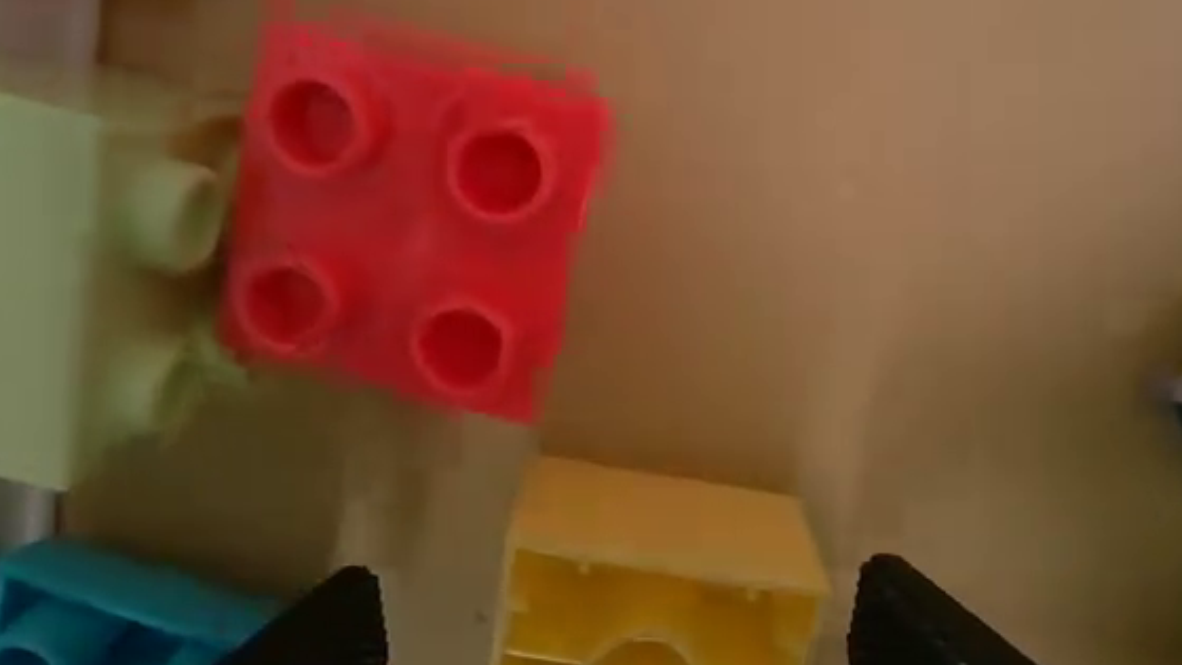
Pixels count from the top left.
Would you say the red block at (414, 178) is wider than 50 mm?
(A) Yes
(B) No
B
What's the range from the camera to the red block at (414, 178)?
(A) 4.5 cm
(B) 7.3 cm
B
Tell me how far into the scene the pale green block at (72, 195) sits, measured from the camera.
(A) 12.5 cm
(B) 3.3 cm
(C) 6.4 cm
C
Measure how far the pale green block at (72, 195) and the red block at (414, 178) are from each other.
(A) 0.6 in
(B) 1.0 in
B
